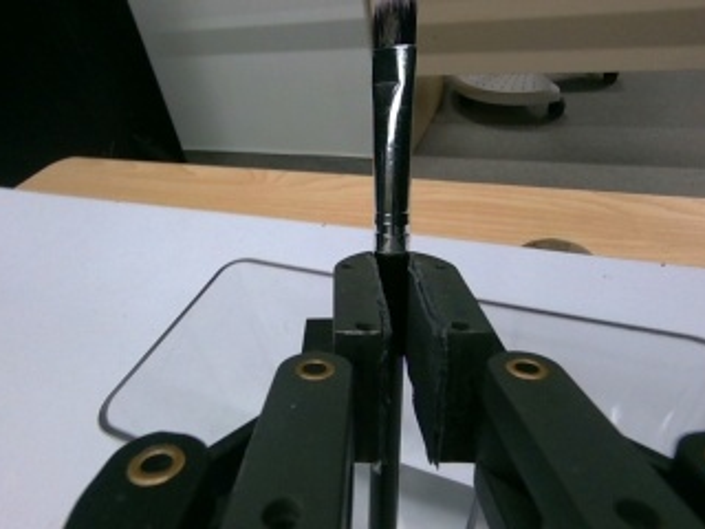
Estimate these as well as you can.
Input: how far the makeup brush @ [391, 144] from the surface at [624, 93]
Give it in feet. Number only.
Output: 6.5
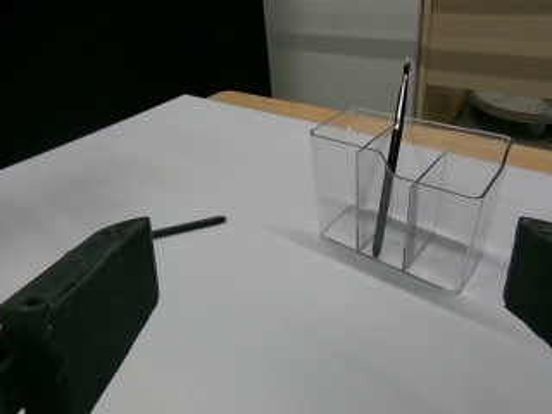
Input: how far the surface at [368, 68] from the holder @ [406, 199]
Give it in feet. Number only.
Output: 4.7
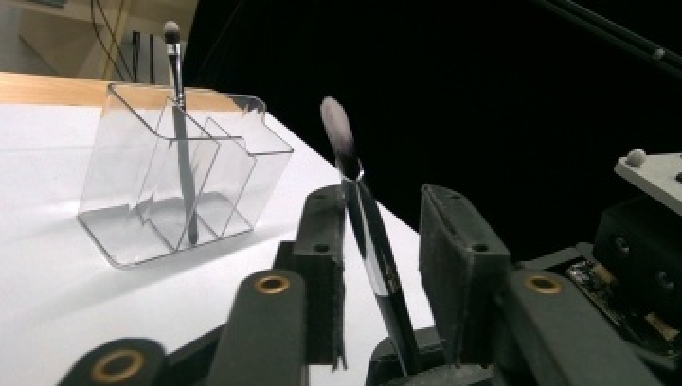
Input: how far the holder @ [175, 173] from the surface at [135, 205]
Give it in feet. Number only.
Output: 0.1
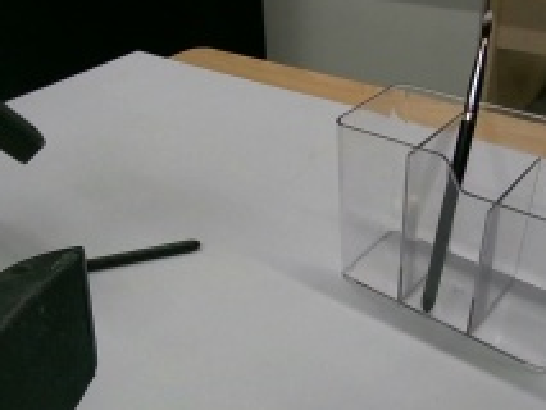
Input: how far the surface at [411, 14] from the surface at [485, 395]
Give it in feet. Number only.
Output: 4.8
